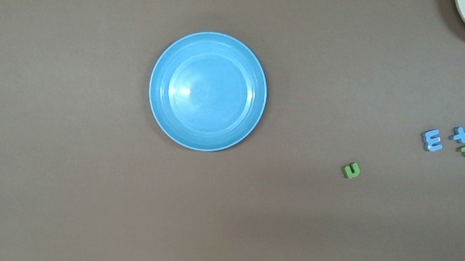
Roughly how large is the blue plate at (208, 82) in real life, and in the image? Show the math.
Real span ~ 19.9 cm
Edge pixels: (207, 32), (207, 150)
Span in the image = 150 - 32 = 118 px
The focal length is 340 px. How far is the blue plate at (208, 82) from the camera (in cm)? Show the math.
Distance = focal length * real span / span in the image = 340 * 19.9 / 118 = 57.3 cm
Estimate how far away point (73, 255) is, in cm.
64.9
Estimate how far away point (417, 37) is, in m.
0.583
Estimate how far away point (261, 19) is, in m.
0.586
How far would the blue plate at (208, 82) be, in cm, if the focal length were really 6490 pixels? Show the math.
Distance = focal length * real span / span in the image = 6490 * 19.9 / 118 = 1094.5 cm
